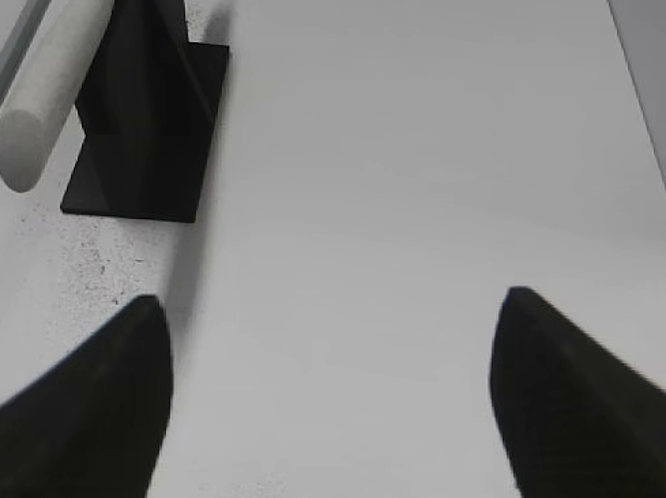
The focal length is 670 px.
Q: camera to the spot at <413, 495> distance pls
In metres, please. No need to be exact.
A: 0.33 metres
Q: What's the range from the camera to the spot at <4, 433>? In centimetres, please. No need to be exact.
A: 8 centimetres
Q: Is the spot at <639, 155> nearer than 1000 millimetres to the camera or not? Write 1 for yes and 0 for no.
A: 1
